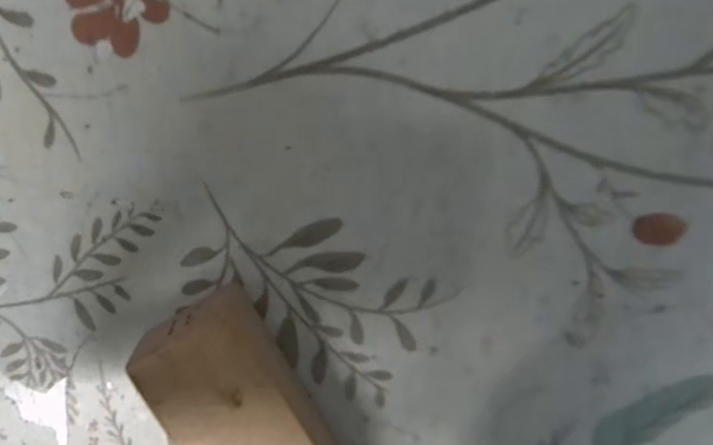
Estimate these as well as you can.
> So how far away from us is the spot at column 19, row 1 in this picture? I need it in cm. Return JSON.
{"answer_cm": 8.9}
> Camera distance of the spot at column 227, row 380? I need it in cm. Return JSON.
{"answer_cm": 9.6}
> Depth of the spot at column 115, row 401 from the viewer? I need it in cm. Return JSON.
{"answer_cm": 11.0}
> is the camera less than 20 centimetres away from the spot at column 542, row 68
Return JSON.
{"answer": true}
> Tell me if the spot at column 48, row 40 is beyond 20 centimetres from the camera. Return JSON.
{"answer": false}
